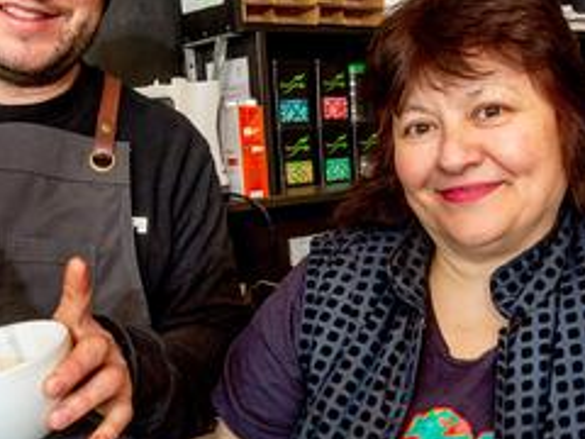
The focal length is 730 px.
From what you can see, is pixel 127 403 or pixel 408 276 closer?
pixel 127 403

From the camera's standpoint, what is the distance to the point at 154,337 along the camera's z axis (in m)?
1.06

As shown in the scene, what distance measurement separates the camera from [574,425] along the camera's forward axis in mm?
1094

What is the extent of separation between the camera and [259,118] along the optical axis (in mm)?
2114

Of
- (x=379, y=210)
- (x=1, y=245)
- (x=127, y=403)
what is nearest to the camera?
(x=127, y=403)

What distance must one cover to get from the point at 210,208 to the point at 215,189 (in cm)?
4

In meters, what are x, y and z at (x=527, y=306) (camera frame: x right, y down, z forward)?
(0.37, 0.13, 1.16)

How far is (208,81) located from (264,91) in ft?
0.54

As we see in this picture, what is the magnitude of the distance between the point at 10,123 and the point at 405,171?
25.0 inches

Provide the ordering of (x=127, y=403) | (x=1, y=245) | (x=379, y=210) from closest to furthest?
(x=127, y=403) < (x=1, y=245) < (x=379, y=210)

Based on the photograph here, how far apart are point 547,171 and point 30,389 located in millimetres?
813

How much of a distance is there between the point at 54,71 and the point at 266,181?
1.07m

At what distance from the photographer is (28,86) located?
117 cm

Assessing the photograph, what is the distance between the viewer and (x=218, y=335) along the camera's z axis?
1253mm

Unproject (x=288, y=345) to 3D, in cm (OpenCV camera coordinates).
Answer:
(-1, 21, 125)

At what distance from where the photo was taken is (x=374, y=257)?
1.32m

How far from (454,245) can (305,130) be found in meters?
1.12

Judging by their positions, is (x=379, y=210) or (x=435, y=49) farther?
(x=379, y=210)

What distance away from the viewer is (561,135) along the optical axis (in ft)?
3.86

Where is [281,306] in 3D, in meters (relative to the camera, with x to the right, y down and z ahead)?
(-0.02, 0.15, 1.30)

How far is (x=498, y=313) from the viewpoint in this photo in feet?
3.98

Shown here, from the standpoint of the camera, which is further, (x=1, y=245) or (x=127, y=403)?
(x=1, y=245)

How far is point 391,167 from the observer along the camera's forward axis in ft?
4.59
